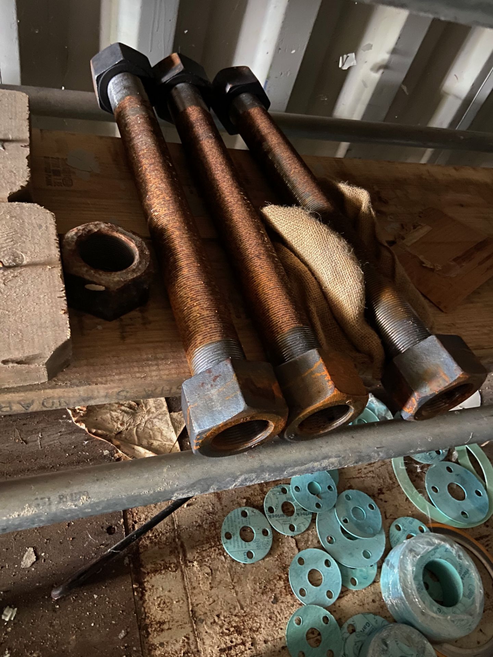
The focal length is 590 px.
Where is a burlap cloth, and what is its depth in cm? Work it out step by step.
Location: (338, 272)
Endpoints: (323, 182), (380, 375)
Span in the image = √((380 − 323)² + (375 − 182)²) = 201 px
Actual span ≈ 23.7 cm
Distance = focal length × actual span / span in the image = 590 × 23.7 / 201 = 69.6 cm
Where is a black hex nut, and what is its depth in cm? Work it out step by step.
Location: (175, 77)
Endpoints: (154, 102), (198, 63)
Span in the image = √((198 − 154)² + (102 − 63)²) = 59 px
Actual span ≈ 8.2 cm
Distance = focal length × actual span / span in the image = 590 × 8.2 / 59 = 82.0 cm
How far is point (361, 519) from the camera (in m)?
1.092
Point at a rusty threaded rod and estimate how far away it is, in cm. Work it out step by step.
Location: (173, 230)
Endpoints: (121, 73), (215, 362)
Span in the image = √((215 − 121)² + (362 − 73)²) = 304 px
Actual span ≈ 33.4 cm
Distance = focal length × actual span / span in the image = 590 × 33.4 / 304 = 64.8 cm
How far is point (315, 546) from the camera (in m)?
1.043
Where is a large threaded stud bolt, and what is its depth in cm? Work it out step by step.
Location: (186, 273)
Endpoints: (110, 47), (245, 447)
Span in the image = √((245 − 110)² + (447 − 47)²) = 422 px
Actual span ≈ 43.9 cm
Distance = focal length × actual span / span in the image = 590 × 43.9 / 422 = 61.4 cm
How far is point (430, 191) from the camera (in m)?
0.968
